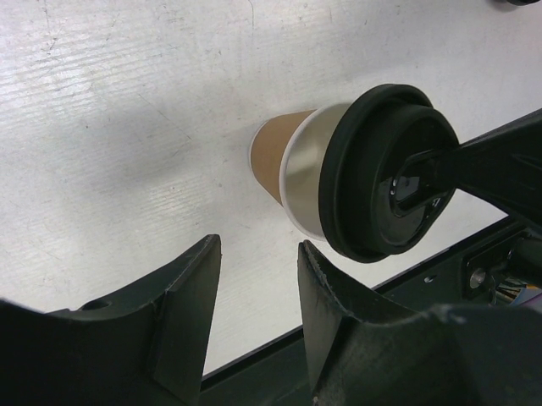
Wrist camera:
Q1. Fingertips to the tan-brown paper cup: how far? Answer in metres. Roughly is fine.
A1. 0.06 m

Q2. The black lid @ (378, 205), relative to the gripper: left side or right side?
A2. right

